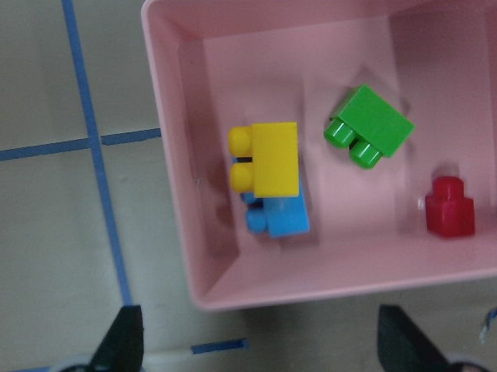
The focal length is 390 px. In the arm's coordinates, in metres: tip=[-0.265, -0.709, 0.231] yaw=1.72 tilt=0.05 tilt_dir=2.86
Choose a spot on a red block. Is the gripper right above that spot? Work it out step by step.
Red block: at (450, 218)
Spot straight below the gripper: (242, 215)
Gap right in the image: about 0.196 m
Gap up in the image: about -0.002 m
Image right, in the arm's axes = (cos(yaw), sin(yaw)) = (cos(1.72), sin(1.72)) = (-0.149, 0.989)
Image up, in the arm's axes = (-sin(yaw), cos(yaw)) = (-0.989, -0.149)
Move = gap right * image right + gap up * image up = 0.196 * (-0.149, 0.989) + (-0.002) * (-0.989, -0.149) = (-0.027, 0.194) m
Goal = tip + move = (-0.265, -0.709) + (-0.027, 0.194) = (-0.292, -0.515) m
Distance to move = sqrt((-0.027)^2 + 0.194^2) = 0.196 m
Lined up (within 0.02 m)? 0.196 >= 0.02, so no
